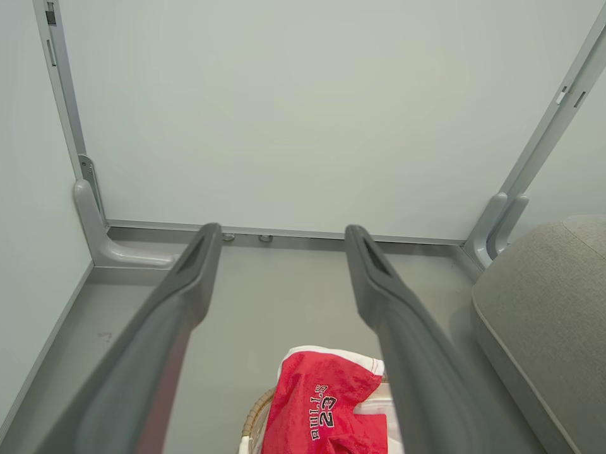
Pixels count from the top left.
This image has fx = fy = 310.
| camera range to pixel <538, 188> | 81.6 cm |
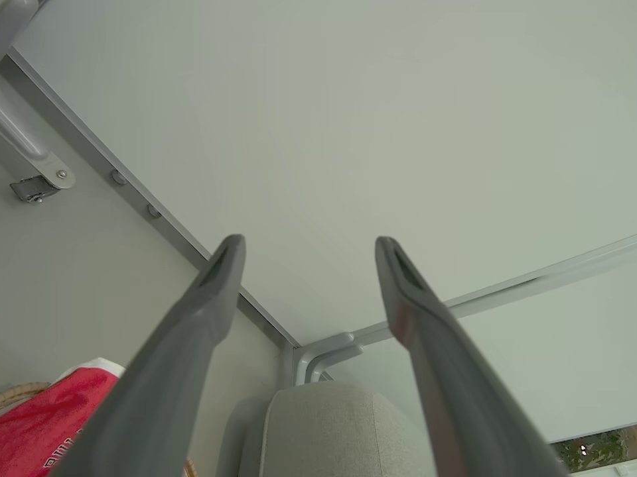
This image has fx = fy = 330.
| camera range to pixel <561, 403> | 112.5 cm |
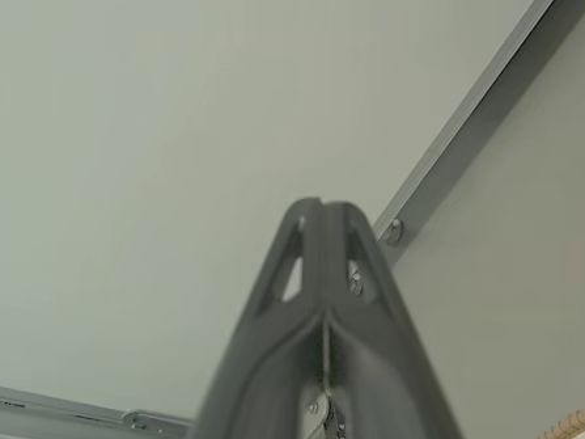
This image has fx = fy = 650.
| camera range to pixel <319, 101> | 70.0 cm |
